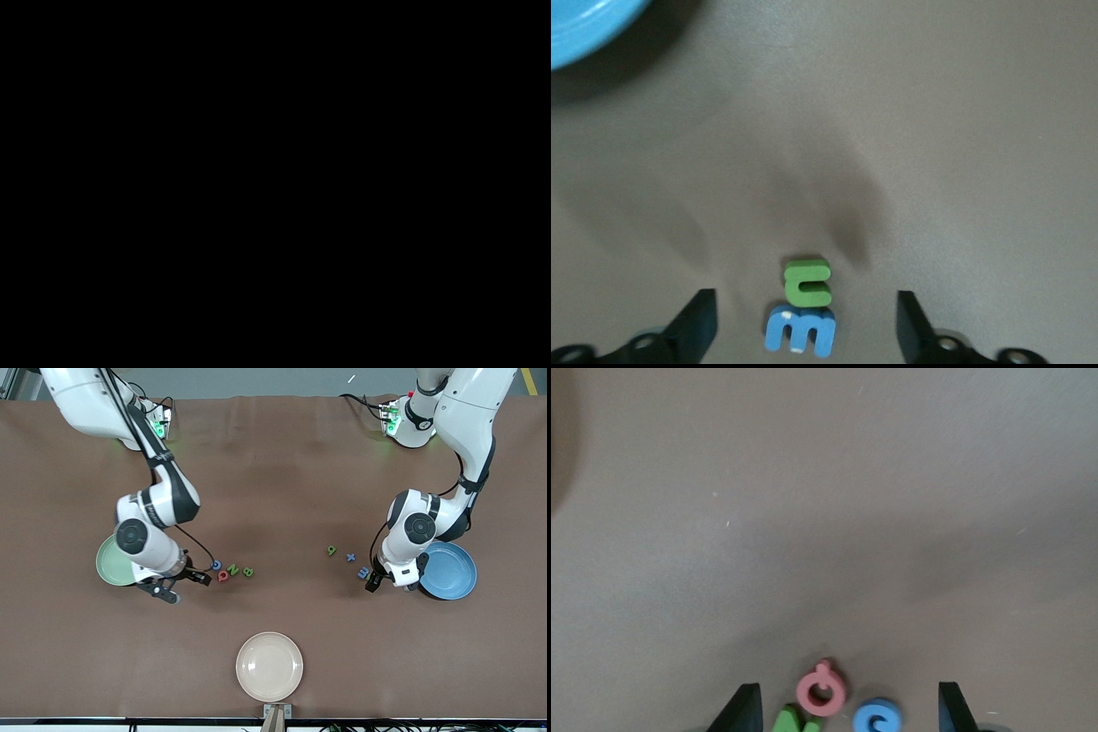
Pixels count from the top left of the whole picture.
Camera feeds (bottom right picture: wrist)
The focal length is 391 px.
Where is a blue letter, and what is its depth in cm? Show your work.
Location: (877, 722)
Endpoints: (853, 722), (901, 722)
Apparent size = 901 - 853 = 48 px
Physical size: about 3.3 cm
Distance from the camera = focal length * physical size / apparent size = 391 * 3.3 / 48 = 26.9 cm
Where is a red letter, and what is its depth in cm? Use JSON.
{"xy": [819, 688], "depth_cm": 27.0}
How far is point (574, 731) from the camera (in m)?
0.296
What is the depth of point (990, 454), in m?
0.231
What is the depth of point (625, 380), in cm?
24.2
